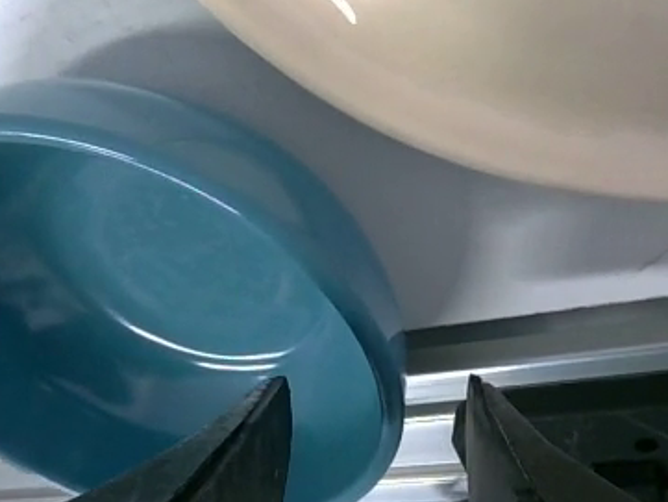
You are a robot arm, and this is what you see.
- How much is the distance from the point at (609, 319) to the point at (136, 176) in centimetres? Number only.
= 11.3
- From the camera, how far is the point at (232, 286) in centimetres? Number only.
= 18.1
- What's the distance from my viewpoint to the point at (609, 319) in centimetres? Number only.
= 16.5
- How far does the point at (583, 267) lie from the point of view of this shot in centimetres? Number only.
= 15.7
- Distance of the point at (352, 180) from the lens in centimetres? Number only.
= 15.7
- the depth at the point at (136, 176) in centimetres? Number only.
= 16.6
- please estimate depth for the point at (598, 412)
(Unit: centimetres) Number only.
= 17.4
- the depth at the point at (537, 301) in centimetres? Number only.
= 16.7
